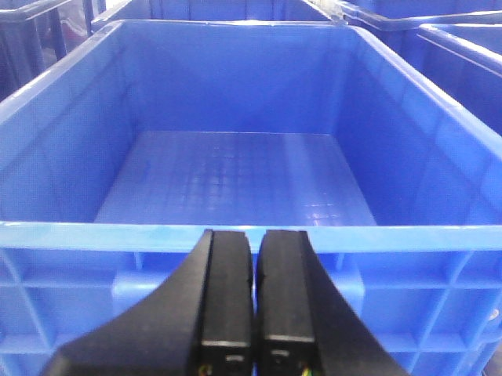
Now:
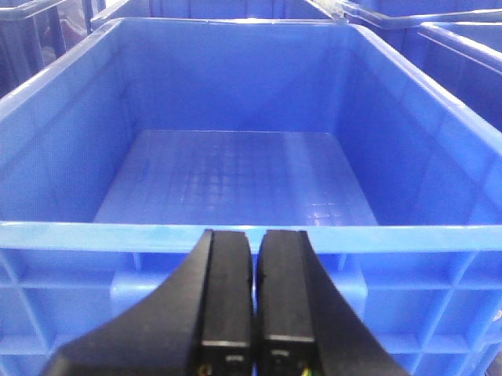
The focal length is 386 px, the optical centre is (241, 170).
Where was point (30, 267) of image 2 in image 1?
[33, 267]
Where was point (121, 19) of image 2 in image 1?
[122, 21]
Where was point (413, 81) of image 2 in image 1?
[412, 82]
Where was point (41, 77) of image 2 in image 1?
[43, 79]
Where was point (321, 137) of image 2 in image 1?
[320, 138]
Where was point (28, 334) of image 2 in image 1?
[30, 333]
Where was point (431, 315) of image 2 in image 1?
[428, 314]
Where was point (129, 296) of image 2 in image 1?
[129, 296]
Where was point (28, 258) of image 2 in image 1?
[31, 258]
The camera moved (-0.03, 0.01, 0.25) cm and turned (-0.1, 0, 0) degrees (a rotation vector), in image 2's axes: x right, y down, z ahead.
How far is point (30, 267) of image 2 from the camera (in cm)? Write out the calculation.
Match in image 1: (33, 267)
Lens distortion: small
Corrected for the turn = (33, 267) rotated by (0.1, 0, 0) degrees = (33, 266)
Shift in x = 33 − 30 = 3 px, too small to triangulate
Depth ≈ 17.2 cm
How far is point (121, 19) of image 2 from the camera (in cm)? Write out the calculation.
Match in image 1: (122, 21)
Lens distortion: small
Corrected for the turn = (122, 21) rotated by (0.1, 0, 0) degrees = (122, 20)
Shift in x = 122 − 121 = 1 px, too small to triangulate
Depth ≈ 47.5 cm
